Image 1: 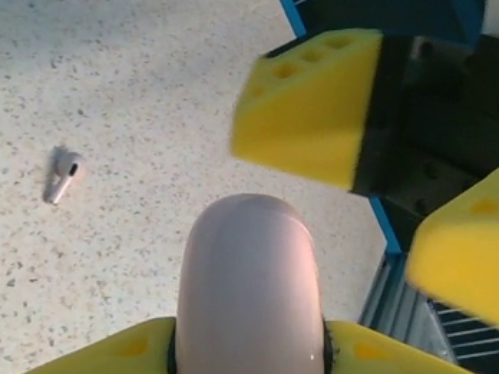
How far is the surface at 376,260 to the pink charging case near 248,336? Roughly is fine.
around 61 centimeters
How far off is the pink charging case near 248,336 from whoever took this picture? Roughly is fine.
around 7 centimeters
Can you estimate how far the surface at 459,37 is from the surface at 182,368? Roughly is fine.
around 66 centimeters
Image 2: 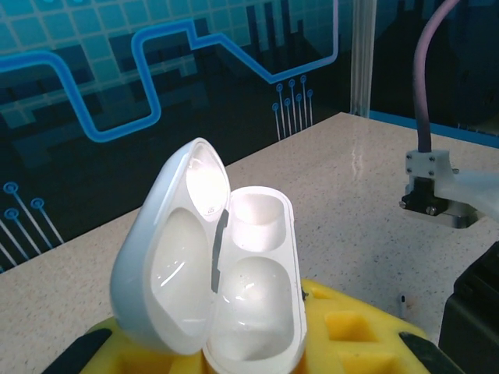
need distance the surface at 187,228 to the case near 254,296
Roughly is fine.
around 2 centimeters
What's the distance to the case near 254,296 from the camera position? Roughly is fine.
around 7 centimeters
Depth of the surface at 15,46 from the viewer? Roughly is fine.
around 41 centimeters
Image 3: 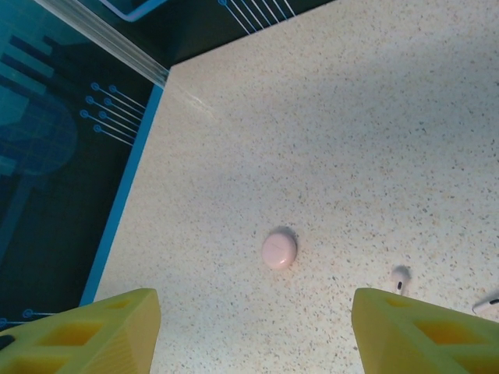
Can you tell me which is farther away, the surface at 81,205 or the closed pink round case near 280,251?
the surface at 81,205
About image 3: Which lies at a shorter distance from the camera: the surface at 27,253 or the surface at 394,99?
the surface at 394,99
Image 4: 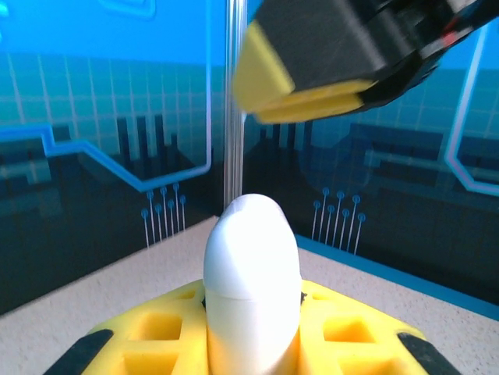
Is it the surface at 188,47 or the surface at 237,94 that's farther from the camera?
the surface at 188,47
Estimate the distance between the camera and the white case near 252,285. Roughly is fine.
around 6 centimeters
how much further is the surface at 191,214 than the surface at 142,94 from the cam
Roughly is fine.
around 18 centimeters
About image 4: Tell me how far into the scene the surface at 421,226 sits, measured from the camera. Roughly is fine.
around 61 centimeters
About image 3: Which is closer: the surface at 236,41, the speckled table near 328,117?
the speckled table near 328,117
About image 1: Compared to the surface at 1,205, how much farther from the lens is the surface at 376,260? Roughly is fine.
around 40 centimeters
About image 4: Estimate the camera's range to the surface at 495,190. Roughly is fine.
around 52 centimeters
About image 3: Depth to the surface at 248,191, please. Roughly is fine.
around 48 centimeters
